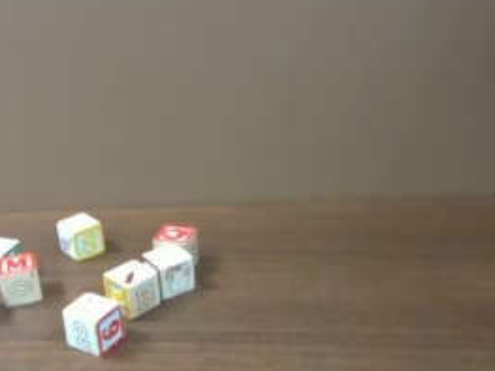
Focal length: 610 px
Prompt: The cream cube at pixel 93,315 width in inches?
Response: 1.8 in

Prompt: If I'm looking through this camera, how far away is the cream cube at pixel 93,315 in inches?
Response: 16.3 in

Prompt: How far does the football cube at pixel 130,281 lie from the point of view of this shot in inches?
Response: 17.7 in

